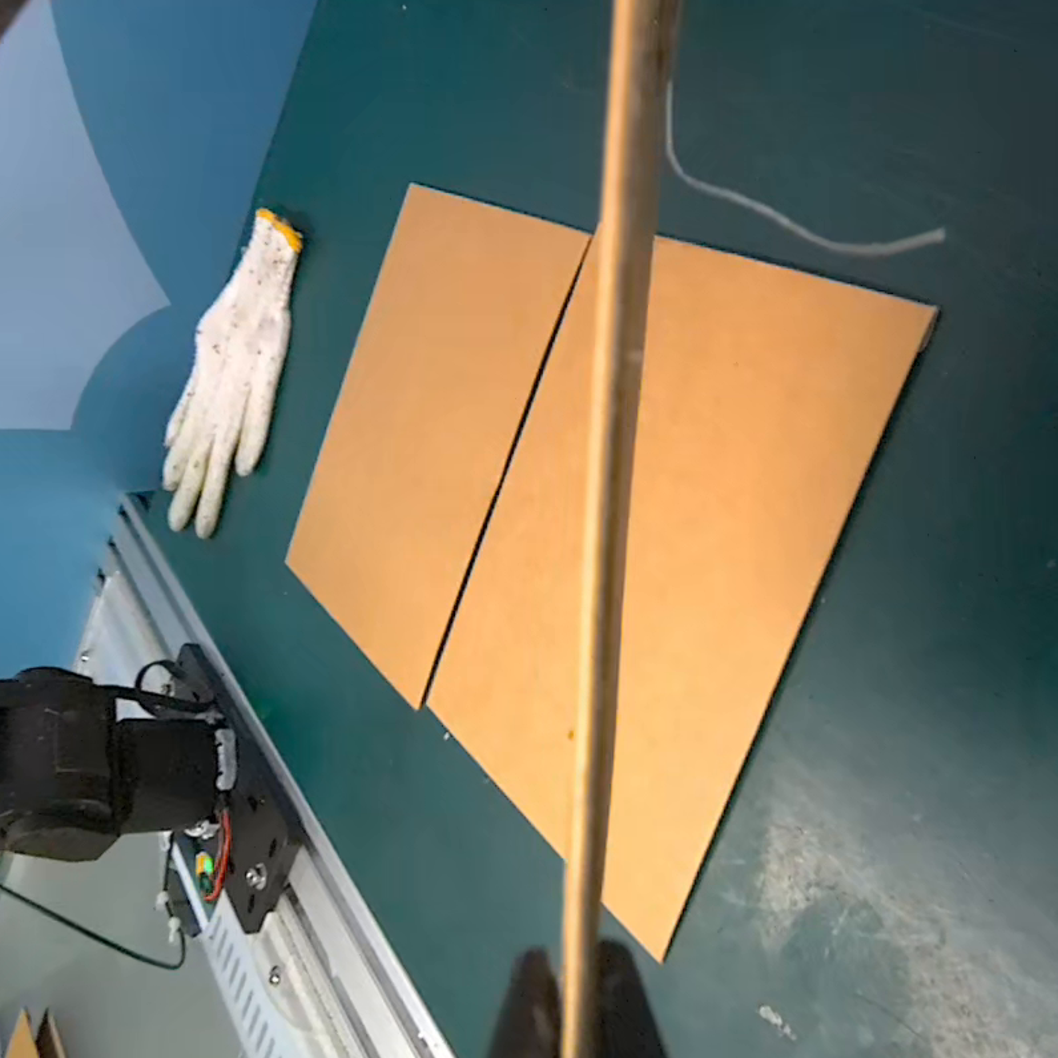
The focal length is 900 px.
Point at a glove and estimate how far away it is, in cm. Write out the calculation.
Position in the image: (220, 419)
Edges: (187, 525), (281, 222)
Size in the image = sqrt((281 - 187)^2 + (525 - 222)^2) = 317 px
True size: about 22.7 cm
Depth = focal length * true size / size in the image = 900 * 22.7 / 317 = 64.4 cm
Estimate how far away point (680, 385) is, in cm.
36.8
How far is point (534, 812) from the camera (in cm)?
38.4
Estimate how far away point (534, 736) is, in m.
0.392
